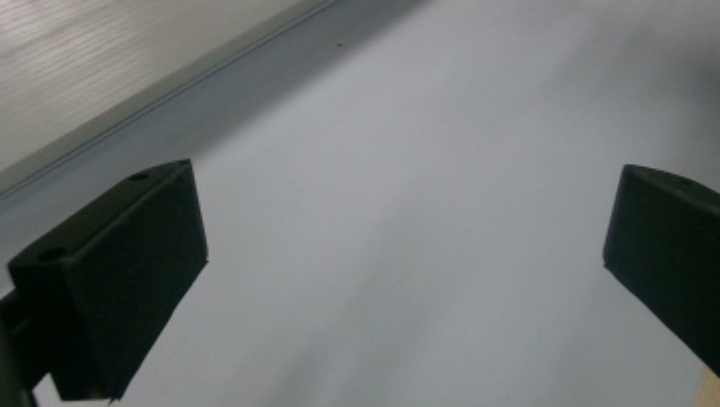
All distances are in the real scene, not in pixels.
Euclidean distance the point at (x=137, y=167) to the point at (x=325, y=211): 0.090 m.
d(the point at (x=396, y=247), the point at (x=179, y=47)): 0.153 m.
the point at (x=137, y=167) depth (from camera): 0.204 m.
depth reading for the point at (x=396, y=307): 0.176 m.
the point at (x=179, y=47) distance to camera: 0.227 m.
